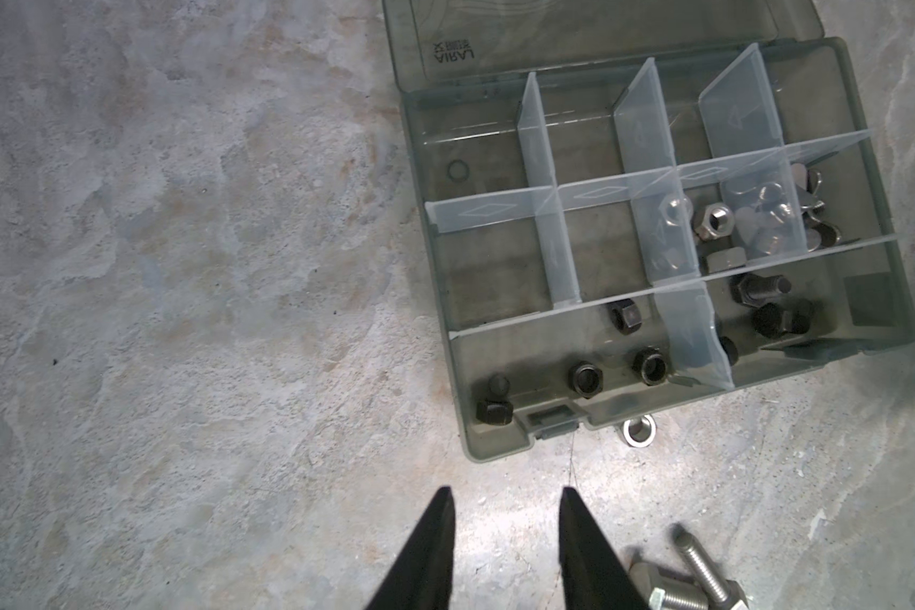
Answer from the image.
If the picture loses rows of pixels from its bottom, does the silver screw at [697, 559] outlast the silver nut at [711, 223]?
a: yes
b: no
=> b
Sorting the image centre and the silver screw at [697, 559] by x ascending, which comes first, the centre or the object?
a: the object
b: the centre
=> b
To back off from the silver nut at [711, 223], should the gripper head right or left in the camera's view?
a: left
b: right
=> a
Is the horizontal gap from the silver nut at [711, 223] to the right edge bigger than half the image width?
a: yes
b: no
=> b
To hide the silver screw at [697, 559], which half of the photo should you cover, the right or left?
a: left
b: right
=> b
